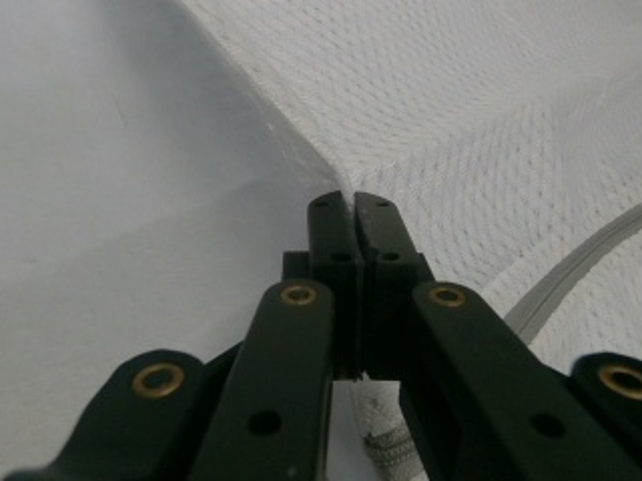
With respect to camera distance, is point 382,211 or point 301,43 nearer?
point 382,211

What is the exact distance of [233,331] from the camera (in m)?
0.122

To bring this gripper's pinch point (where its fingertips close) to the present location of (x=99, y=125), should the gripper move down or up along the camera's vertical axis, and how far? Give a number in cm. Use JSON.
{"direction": "up", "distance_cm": 3.6}

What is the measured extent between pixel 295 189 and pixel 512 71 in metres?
0.153

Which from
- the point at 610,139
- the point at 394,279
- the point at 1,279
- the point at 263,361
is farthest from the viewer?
the point at 610,139

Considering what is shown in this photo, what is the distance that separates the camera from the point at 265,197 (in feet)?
0.444

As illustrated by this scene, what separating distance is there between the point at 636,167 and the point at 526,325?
142 millimetres

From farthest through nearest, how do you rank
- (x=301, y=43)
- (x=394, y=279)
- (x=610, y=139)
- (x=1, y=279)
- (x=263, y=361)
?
(x=610, y=139)
(x=301, y=43)
(x=1, y=279)
(x=394, y=279)
(x=263, y=361)

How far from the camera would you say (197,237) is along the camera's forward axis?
0.128 m

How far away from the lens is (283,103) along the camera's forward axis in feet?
0.501

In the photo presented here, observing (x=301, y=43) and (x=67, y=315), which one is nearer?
(x=67, y=315)

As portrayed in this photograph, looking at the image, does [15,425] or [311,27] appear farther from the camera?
[311,27]

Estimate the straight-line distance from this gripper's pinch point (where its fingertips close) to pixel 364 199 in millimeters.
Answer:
13

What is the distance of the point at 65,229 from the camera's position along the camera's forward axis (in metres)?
0.115

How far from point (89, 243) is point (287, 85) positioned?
0.090 meters

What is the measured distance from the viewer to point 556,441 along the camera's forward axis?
0.049 meters

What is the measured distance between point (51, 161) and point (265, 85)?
7.3 centimetres

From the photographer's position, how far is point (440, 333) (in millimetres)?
68

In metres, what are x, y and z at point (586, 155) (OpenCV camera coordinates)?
(0.137, -0.044, 0.223)

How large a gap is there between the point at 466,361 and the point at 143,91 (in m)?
0.127

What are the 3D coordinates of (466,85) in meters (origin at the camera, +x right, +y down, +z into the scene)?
(0.069, -0.073, 0.205)

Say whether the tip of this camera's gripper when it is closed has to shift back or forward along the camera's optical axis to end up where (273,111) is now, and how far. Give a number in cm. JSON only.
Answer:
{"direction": "forward", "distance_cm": 3.7}

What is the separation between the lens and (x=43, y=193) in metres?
0.116

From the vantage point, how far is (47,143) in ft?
0.398

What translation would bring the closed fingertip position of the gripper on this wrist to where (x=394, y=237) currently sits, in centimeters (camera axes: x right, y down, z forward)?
(0.6, -0.3, -2.0)

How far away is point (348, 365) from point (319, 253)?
24mm

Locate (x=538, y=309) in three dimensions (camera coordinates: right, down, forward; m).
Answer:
(0.085, 0.027, 0.169)
